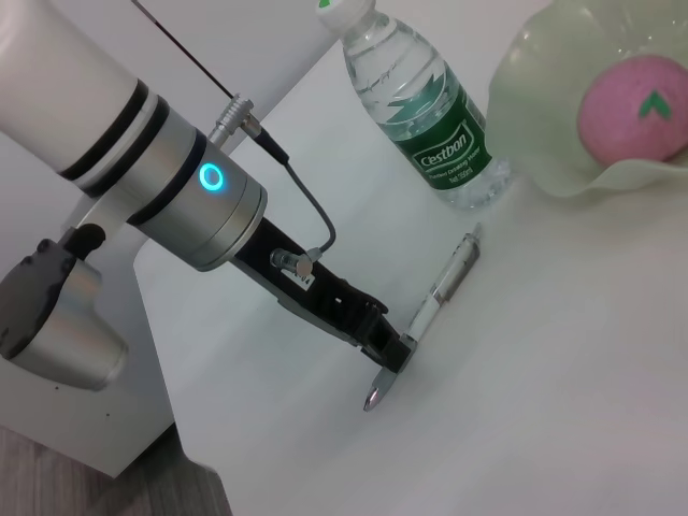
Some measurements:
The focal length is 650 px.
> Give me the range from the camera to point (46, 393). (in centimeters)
167.4 cm
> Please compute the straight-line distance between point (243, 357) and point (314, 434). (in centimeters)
13.1 cm
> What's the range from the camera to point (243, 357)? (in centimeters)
54.7 cm
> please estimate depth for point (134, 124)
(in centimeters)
28.2 cm
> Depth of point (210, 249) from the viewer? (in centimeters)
31.7 cm
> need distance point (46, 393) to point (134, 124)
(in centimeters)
160.0 cm
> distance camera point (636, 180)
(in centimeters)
36.0 cm
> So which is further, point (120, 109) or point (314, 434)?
point (314, 434)
